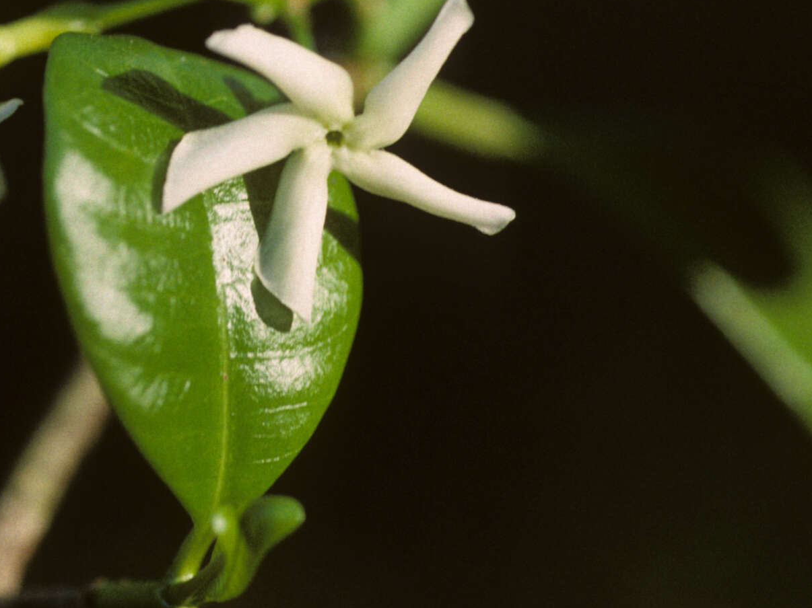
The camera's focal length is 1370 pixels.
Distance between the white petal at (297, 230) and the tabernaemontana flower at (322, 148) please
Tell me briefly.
Approximately 1.0 cm.
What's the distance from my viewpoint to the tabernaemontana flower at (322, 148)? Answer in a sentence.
It's roughly 11.8 cm from the lens.
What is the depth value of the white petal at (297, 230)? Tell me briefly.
Maybe 11.2 cm.
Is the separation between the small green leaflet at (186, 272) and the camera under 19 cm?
Yes
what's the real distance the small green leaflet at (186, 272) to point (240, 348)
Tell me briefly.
Just about 0.9 cm.
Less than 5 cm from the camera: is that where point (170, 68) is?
No
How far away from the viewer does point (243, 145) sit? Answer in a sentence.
It's 11.2 cm away.
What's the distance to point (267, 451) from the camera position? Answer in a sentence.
That's 11.7 cm.
